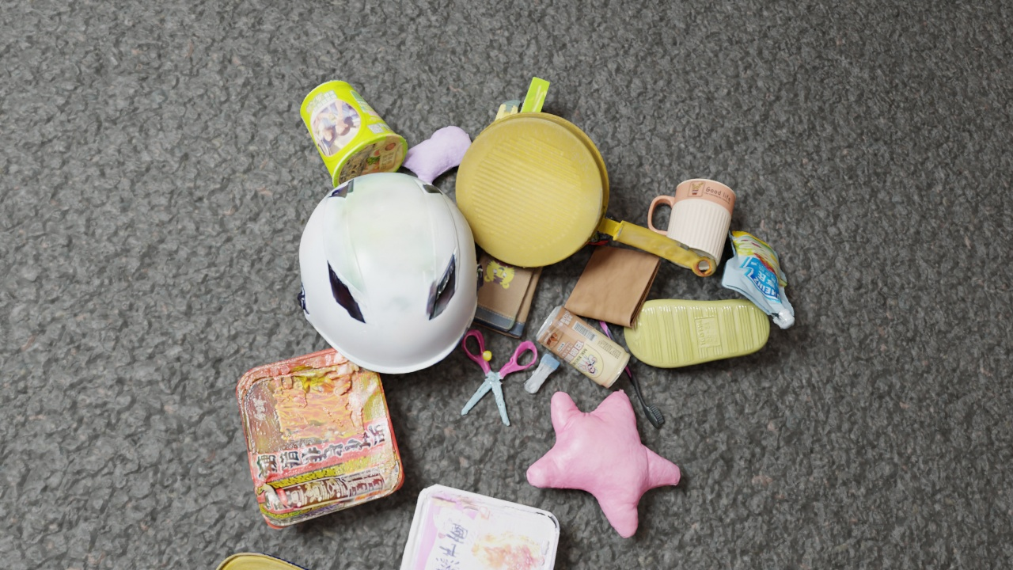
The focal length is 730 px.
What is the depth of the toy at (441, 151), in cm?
101.3
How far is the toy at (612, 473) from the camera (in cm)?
91.7
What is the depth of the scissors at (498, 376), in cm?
94.7
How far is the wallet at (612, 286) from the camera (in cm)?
98.4
